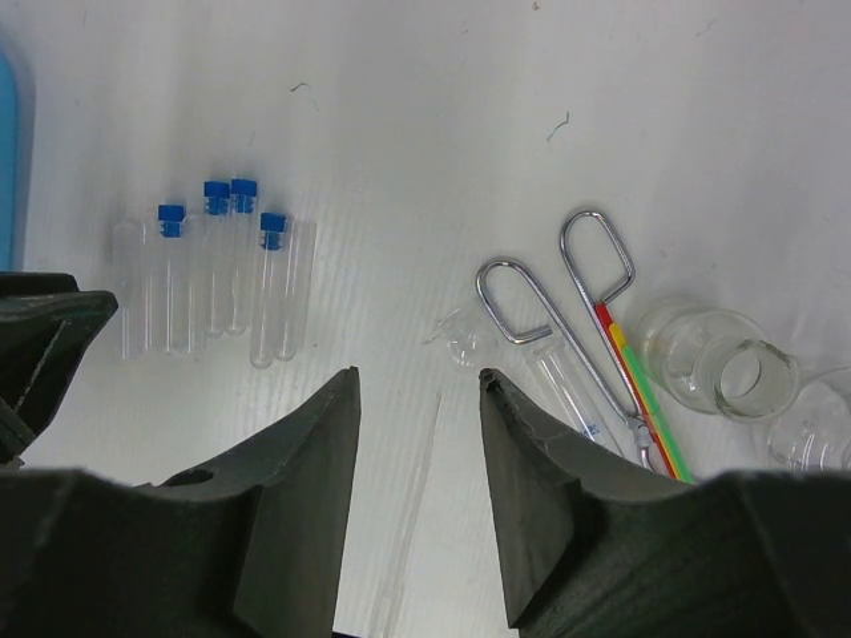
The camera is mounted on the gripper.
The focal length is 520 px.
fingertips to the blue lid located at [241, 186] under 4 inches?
no
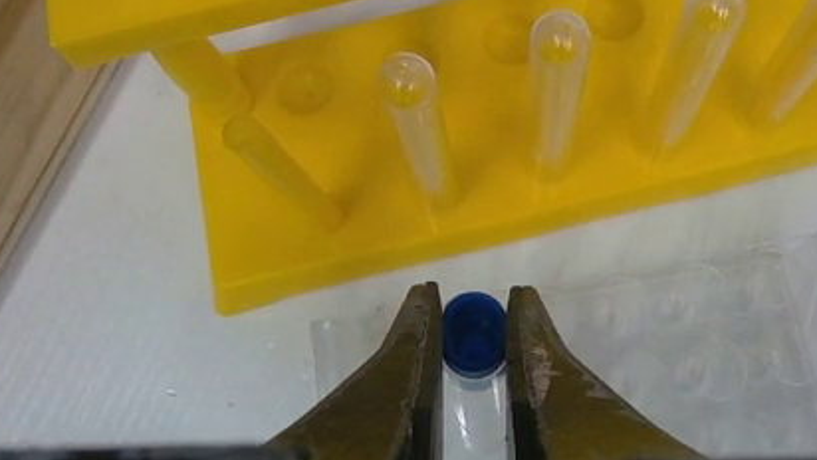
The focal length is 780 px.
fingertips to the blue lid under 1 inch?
yes
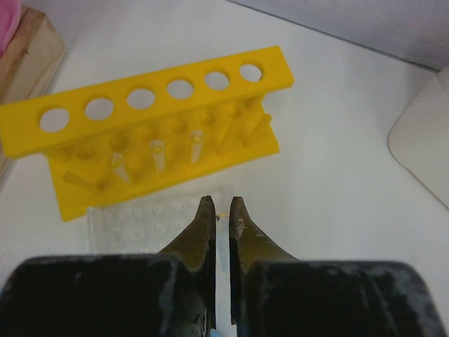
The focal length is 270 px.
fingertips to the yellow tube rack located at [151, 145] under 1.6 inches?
no
